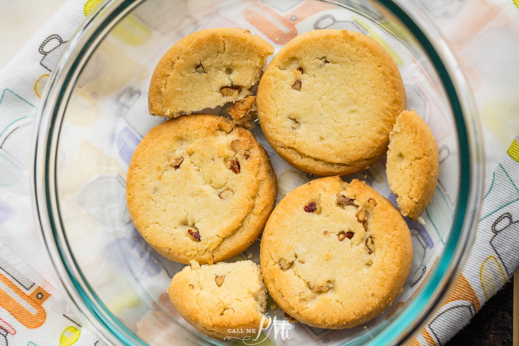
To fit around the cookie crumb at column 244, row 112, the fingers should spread 1.2 centimetres.
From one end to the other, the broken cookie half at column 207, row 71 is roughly 5.2 centimetres.
